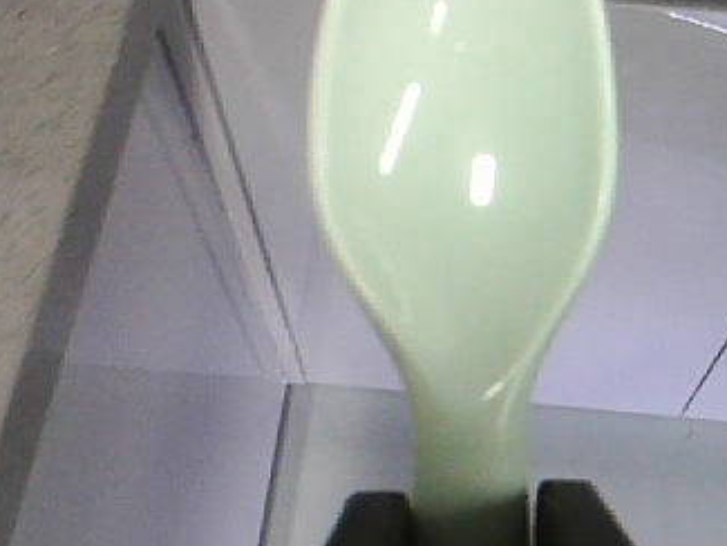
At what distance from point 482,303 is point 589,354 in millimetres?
966

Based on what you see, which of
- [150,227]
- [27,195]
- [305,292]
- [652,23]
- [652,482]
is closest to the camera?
[27,195]

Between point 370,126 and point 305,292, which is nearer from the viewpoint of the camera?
point 370,126

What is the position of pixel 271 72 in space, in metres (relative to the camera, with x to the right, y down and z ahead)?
(-0.056, -0.123, 0.690)

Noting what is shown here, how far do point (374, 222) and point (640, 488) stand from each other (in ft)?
3.862

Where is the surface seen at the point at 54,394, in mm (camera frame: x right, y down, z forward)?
(-147, 59, 548)

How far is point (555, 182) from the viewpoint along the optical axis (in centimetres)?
12.0

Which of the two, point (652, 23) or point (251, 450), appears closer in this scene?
point (652, 23)

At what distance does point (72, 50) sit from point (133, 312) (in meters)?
0.176

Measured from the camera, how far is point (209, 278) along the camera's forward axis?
83.8 cm

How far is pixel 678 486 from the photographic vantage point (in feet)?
4.014

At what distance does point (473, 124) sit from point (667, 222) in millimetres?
699

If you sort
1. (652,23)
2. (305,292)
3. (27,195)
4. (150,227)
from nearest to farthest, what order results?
(27,195) → (652,23) → (150,227) → (305,292)

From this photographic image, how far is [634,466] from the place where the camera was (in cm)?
124.0

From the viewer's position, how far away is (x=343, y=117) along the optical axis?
121 mm

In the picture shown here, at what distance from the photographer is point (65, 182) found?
0.512 metres

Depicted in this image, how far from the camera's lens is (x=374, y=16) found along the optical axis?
0.396ft

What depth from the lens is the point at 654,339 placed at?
0.992 meters

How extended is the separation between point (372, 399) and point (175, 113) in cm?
71.3

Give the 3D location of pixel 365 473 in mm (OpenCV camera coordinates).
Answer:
(4, 233, 1283)

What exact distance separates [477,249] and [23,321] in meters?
0.394

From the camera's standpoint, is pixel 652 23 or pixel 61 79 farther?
pixel 652 23

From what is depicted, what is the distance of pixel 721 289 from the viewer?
0.875 meters
